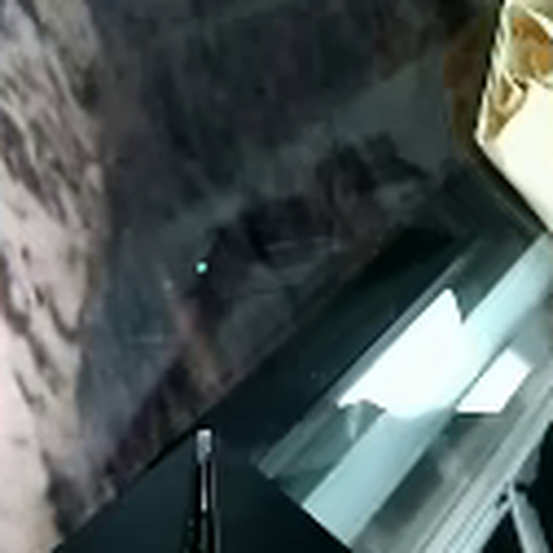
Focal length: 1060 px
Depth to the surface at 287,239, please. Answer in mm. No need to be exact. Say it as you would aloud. five hundred fifty-four millimetres
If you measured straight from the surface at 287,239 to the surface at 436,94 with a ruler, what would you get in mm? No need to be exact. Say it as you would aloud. one hundred seventy-six millimetres
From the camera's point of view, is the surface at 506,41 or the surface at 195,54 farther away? the surface at 506,41
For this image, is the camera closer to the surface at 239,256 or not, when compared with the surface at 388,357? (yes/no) yes
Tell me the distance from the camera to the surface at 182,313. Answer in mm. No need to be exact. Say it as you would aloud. four hundred ninety millimetres
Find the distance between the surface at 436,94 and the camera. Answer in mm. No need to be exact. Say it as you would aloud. six hundred seventy millimetres
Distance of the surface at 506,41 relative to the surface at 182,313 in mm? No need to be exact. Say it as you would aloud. three hundred thirty-five millimetres
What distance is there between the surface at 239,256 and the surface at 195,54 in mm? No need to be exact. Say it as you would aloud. one hundred millimetres
